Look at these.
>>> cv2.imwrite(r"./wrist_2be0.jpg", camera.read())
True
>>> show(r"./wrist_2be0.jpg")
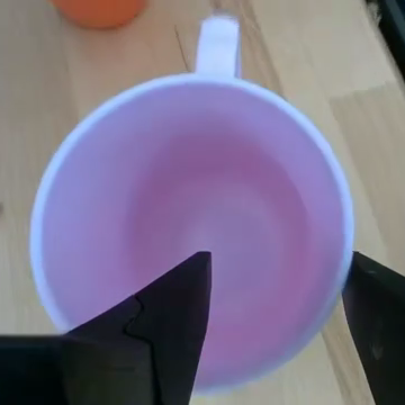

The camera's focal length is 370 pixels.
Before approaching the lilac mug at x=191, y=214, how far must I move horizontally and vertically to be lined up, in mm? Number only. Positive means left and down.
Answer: (33, 0)
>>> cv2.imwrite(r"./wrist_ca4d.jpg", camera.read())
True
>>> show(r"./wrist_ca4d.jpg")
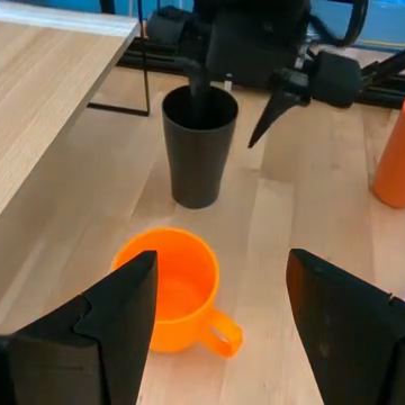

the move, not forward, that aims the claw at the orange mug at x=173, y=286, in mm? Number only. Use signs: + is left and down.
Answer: (24, 151)
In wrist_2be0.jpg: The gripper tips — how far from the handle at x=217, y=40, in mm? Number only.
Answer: 81
